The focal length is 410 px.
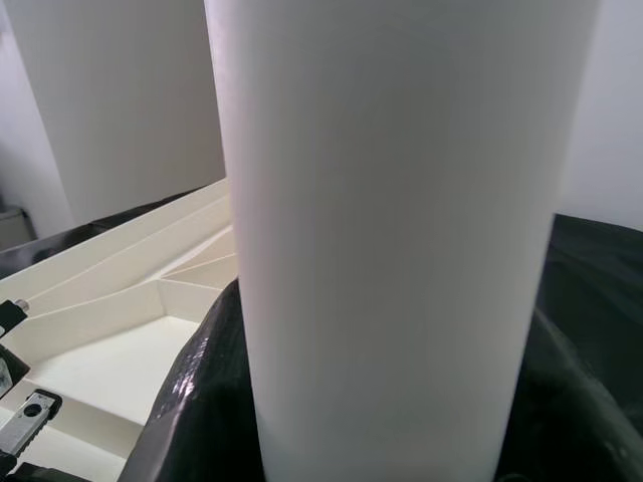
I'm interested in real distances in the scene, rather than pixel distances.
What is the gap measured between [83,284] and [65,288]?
0.042 ft

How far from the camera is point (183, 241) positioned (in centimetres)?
40.8

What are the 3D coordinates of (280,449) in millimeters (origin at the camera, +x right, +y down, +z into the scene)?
(-6, 31, 58)

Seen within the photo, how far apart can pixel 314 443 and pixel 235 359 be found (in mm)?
16

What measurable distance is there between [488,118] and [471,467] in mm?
48

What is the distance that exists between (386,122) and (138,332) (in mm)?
303

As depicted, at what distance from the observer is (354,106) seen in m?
0.041

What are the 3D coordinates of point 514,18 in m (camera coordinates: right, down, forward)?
(0.018, -0.020, 0.038)

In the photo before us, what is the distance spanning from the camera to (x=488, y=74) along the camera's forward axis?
40 mm

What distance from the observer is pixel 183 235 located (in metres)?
0.415

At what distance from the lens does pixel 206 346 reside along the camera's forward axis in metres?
0.059

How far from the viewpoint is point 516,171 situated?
4.5 cm

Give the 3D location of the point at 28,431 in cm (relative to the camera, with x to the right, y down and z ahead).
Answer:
(-12.8, 8.5, 17.7)

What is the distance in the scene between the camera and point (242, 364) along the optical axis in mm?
59

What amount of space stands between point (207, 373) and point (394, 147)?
0.039 meters

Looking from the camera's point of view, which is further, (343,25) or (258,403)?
(258,403)

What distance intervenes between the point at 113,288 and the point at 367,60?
0.350 metres

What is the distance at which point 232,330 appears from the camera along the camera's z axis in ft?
0.203

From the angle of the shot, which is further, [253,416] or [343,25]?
[253,416]

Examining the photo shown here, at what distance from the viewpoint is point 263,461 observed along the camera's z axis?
0.196 ft
